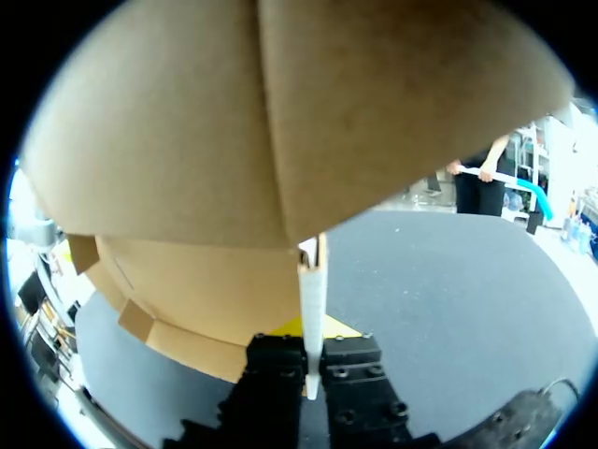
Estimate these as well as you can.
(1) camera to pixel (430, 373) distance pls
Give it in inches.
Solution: 5.0
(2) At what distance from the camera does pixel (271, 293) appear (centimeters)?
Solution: 10.9
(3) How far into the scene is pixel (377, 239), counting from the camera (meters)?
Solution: 0.376
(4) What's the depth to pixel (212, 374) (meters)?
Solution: 0.125
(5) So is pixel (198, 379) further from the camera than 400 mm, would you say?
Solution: No.
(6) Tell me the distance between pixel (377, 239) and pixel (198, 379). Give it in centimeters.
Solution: 37.3
